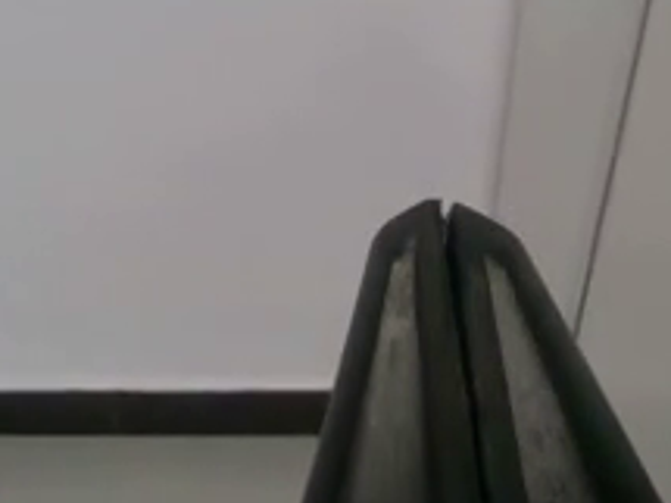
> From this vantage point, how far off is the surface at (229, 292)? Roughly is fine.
Approx. 88 cm
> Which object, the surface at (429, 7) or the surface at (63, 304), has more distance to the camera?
The surface at (63, 304)
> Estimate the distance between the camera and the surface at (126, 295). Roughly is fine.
Approx. 89 cm
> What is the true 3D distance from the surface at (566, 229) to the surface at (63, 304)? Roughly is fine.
Approx. 50 cm
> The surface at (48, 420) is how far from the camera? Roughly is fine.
Approx. 98 cm
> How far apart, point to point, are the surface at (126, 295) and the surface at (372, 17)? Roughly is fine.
Approx. 34 cm
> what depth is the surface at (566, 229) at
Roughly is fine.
Approx. 56 cm
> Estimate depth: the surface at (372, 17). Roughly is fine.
Approx. 71 cm
